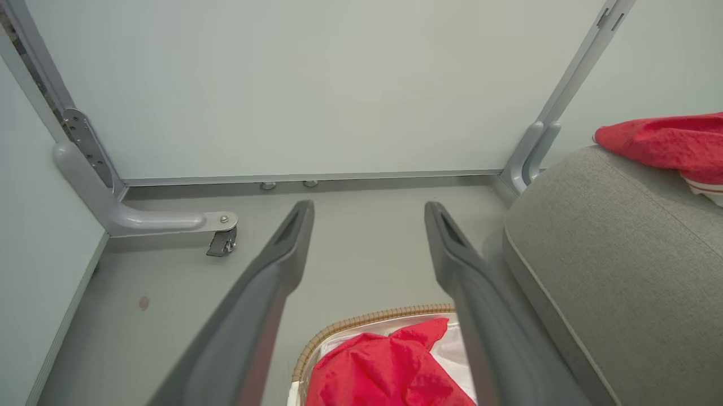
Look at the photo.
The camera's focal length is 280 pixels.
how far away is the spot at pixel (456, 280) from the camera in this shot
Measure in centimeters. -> approx. 8 centimeters
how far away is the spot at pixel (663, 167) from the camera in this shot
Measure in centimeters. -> approx. 34 centimeters
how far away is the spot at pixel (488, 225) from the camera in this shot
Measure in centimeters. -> approx. 72 centimeters
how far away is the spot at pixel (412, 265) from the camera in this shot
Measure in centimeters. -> approx. 60 centimeters
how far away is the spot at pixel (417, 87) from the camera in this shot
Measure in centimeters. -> approx. 55 centimeters
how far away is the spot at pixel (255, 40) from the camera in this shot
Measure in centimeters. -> approx. 43 centimeters
